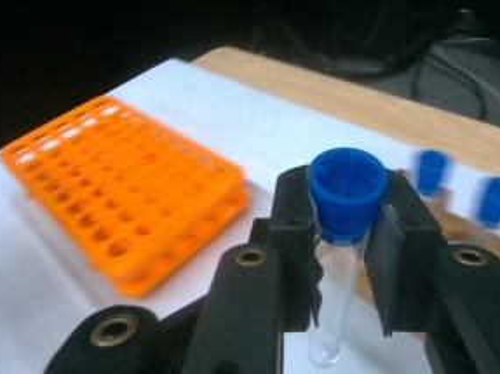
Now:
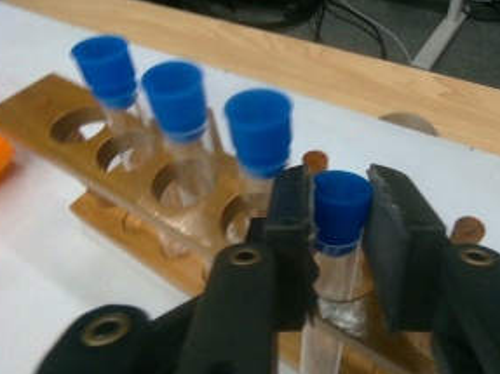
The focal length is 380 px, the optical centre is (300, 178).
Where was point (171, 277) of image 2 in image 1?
hidden
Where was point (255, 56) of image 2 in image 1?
[414, 126]
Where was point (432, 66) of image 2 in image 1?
out of view
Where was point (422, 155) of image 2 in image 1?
out of view
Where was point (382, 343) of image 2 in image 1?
on the gripper
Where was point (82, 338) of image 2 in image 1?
on the gripper
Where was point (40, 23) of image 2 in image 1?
[234, 87]
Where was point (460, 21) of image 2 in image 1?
out of view
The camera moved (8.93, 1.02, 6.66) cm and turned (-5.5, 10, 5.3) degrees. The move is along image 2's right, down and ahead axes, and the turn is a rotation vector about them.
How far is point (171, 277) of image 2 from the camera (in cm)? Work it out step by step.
Match in image 1: hidden, so can't triangulate
Depth by eye: about 18.5 cm
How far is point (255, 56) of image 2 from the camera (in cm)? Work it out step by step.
Match in image 1: (414, 126)
Lens distortion: small
Corrected for the turn = (414, 126) rotated by (5.5, -10, -5.3) degrees = (339, 83)
Disparity in x = 339 - 255 = 84 px
Pixels from centre = 339 - 300 = 39 px
Depth = (focal length * move right - pixels from centre * move ahead) / disparity = (380 * 8.93 - 39 * 6.66) / 84 = (3393.4 - 259.74) / 84 = 3133.66 / 84 = 37.3 cm
